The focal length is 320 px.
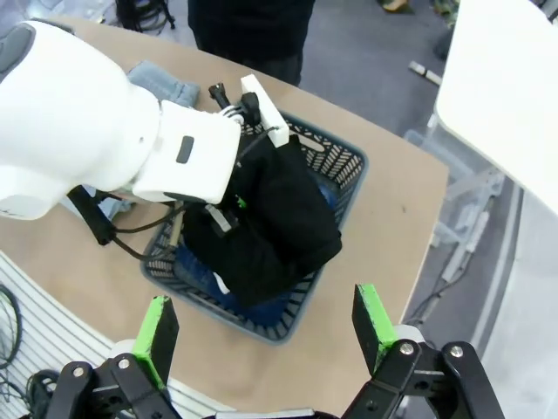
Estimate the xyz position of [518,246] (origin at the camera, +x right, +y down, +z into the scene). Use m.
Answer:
(1.401, 0.171, 1.469)

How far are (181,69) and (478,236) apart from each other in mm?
1642

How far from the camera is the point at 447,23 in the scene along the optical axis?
195.6 centimetres

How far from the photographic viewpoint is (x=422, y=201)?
1.897 feet

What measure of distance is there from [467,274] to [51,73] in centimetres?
181.5

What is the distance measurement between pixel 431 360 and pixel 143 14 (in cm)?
235.9

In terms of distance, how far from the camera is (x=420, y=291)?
1444mm

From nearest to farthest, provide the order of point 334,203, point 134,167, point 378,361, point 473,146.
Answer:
1. point 378,361
2. point 134,167
3. point 334,203
4. point 473,146

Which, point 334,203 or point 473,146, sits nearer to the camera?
point 334,203

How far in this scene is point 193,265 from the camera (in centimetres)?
50.7

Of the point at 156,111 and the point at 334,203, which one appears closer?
the point at 156,111

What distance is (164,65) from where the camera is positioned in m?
0.608

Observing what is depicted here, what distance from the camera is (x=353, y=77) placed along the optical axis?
1704 mm

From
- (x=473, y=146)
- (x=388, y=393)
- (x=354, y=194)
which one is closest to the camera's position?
(x=388, y=393)

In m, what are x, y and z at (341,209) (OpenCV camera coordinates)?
(0.094, -0.012, 0.467)

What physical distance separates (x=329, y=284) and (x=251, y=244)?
0.201m

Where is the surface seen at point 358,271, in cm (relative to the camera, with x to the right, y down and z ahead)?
(14.1, 9.4, 53.9)

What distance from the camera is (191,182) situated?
0.221 m

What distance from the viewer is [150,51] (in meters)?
0.617

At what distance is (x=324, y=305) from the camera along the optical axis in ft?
1.713

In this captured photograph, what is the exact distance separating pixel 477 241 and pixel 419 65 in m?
1.142

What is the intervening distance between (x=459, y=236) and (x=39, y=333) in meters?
1.741

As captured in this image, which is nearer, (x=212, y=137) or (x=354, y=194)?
(x=212, y=137)
